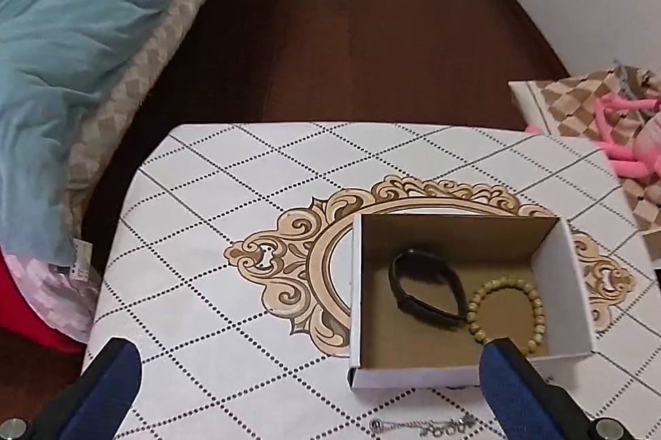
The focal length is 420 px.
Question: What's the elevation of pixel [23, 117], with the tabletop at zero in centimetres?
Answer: About 10.9 cm.

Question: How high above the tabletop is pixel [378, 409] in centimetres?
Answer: About 0.0 cm.

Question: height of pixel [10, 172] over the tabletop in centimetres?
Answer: About 8.7 cm.

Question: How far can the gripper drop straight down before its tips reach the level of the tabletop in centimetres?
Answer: About 19.6 cm.

